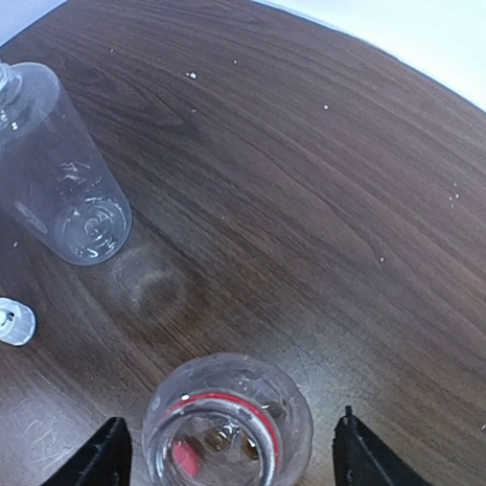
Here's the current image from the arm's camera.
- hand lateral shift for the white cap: 0.158 m left
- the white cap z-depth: 0.221 m
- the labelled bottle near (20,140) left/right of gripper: left
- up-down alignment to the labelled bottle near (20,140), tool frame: 0.077 m up
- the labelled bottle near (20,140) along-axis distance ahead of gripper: 0.083 m
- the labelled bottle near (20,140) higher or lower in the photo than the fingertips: higher
